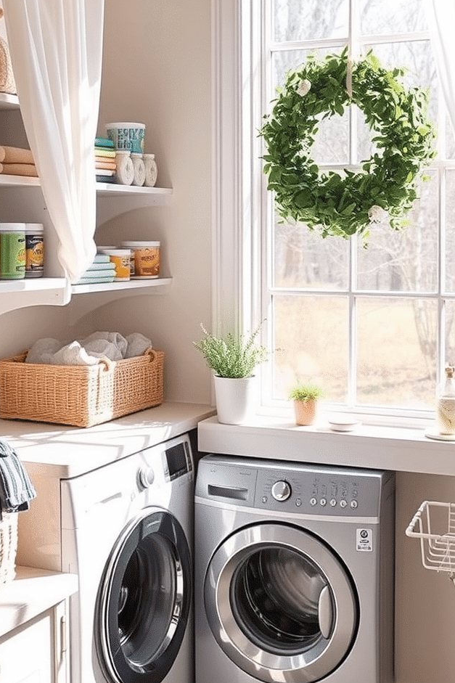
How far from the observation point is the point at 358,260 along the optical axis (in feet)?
10.2

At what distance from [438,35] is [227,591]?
1705 mm

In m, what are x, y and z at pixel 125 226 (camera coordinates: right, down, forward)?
(-0.34, -0.39, 3.33)

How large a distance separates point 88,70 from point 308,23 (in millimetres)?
790

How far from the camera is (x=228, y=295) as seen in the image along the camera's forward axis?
10.4ft

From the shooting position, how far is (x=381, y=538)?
9.13ft

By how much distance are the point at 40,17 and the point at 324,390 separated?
1.44m

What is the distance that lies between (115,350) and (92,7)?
1.02 metres

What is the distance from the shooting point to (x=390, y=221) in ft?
9.79

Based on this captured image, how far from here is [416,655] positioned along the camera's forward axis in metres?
3.08

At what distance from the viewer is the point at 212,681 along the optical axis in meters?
2.98

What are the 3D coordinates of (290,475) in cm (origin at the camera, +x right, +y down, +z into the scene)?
(18, 38, 285)

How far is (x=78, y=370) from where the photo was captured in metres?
2.85

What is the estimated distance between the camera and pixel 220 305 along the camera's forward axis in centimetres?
318

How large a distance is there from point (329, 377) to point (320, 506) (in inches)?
20.8

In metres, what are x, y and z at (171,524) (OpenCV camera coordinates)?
(-0.16, 0.52, 2.85)

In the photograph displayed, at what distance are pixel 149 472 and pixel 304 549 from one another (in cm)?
49

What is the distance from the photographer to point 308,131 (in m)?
3.02
